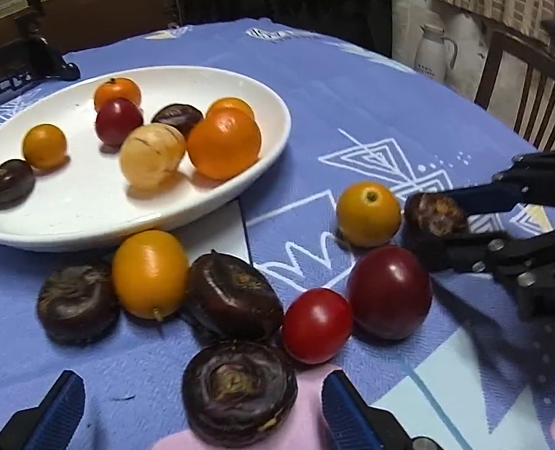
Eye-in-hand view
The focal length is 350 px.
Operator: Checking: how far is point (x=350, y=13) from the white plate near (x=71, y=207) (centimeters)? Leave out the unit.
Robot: 182.4
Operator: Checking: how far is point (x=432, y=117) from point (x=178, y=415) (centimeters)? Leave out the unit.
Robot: 35.7
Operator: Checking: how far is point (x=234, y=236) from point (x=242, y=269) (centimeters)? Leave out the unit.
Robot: 4.9
